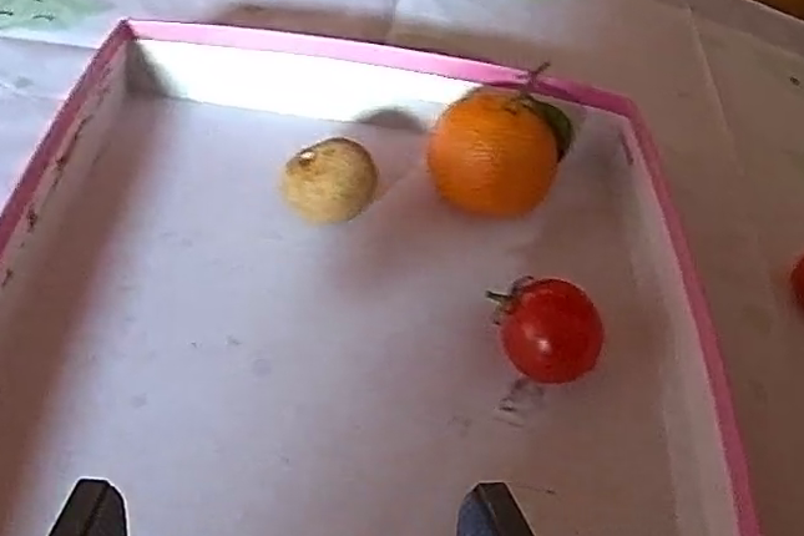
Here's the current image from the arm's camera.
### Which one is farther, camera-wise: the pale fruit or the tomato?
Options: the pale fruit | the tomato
the pale fruit

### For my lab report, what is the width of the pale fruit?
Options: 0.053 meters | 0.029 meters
0.029 meters

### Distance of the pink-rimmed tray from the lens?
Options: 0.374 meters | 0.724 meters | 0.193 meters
0.193 meters

